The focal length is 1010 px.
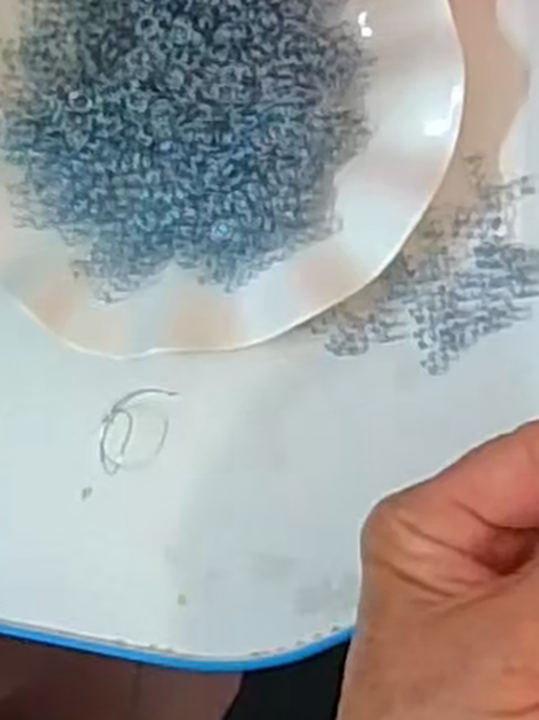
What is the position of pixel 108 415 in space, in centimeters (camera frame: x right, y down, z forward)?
(-5.5, 1.8, 34.9)

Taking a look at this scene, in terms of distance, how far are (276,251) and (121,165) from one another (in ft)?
0.203

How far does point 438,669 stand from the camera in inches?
9.52

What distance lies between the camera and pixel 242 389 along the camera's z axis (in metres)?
0.344

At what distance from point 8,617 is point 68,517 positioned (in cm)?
3.7

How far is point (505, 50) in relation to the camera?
0.351 m

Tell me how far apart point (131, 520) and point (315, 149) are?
138mm

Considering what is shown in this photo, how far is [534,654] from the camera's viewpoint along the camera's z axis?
0.777ft

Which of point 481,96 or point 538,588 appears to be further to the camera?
point 481,96

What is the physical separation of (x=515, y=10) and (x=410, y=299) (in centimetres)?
11.3

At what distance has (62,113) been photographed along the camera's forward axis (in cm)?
34.6

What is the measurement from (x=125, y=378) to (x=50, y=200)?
0.219ft

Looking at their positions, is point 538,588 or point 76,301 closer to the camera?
point 538,588

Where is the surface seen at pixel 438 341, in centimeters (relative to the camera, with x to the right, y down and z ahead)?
(5.6, -0.7, 34.0)

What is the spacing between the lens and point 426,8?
33.5cm

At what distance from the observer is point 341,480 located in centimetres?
33.7

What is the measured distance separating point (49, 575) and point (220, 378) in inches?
3.40

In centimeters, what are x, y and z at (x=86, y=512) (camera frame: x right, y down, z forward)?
(-6.2, 5.1, 34.9)

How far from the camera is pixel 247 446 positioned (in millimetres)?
342

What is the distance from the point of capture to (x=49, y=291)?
0.337 metres
